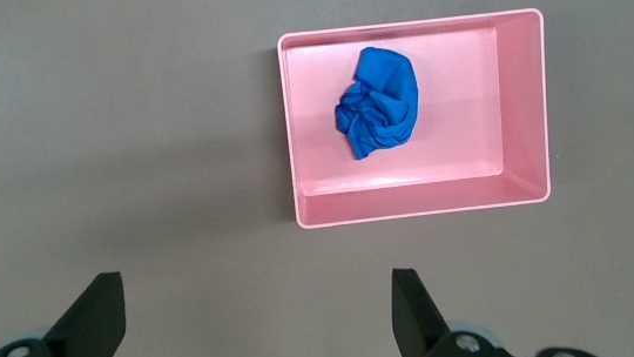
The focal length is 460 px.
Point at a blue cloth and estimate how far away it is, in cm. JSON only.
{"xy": [377, 110], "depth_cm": 59.7}
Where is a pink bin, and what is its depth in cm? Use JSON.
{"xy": [477, 149], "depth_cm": 65.1}
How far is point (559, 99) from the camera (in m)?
0.65
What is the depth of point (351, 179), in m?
0.65
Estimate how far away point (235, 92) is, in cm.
63.8
